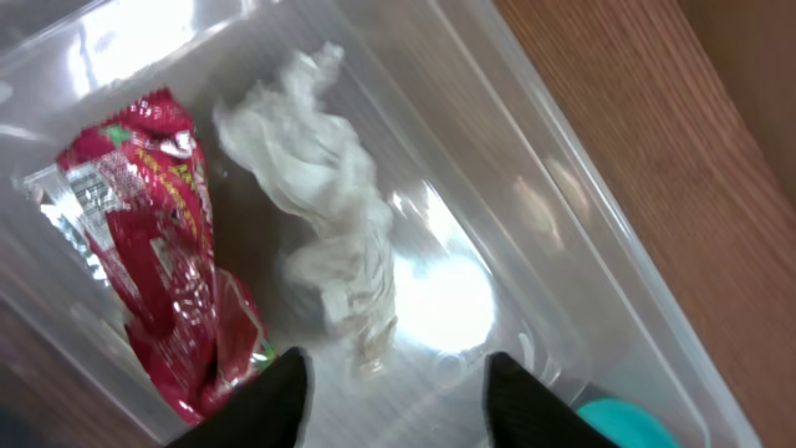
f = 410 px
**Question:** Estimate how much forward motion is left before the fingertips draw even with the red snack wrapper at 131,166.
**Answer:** 71mm.

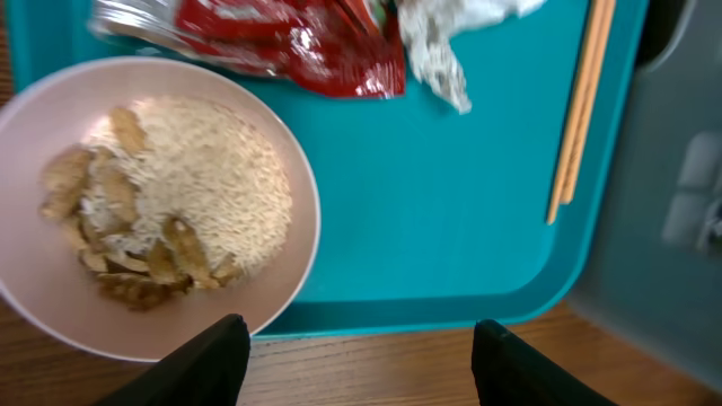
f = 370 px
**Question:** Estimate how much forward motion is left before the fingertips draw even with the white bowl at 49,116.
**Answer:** 64mm.

